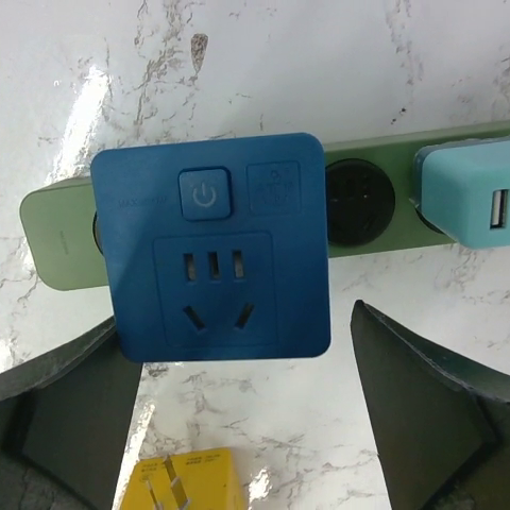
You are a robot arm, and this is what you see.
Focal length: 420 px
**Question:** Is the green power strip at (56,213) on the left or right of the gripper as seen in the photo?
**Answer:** Left.

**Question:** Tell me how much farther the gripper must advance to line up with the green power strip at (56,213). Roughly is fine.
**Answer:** 5 cm.

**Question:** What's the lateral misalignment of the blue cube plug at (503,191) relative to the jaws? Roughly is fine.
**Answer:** 8 cm to the right.

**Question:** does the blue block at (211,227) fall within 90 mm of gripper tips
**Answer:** Yes.

